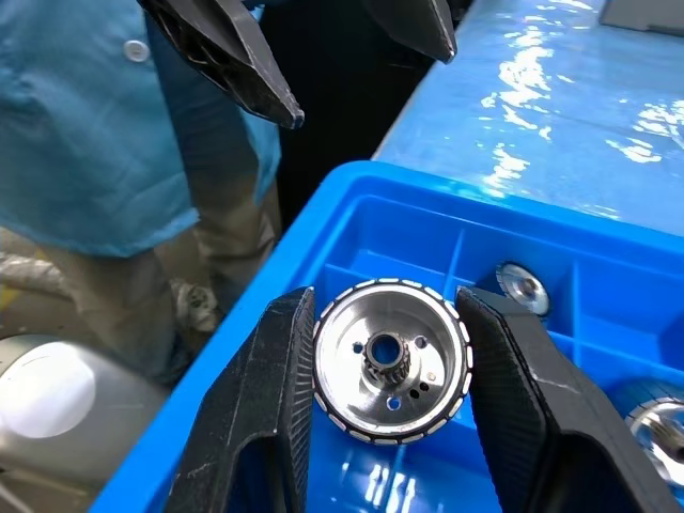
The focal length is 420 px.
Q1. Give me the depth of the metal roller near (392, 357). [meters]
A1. ~0.090 m

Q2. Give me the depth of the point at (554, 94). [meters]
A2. ~0.433 m

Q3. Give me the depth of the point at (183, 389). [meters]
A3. ~0.136 m

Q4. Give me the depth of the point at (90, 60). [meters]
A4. ~0.377 m

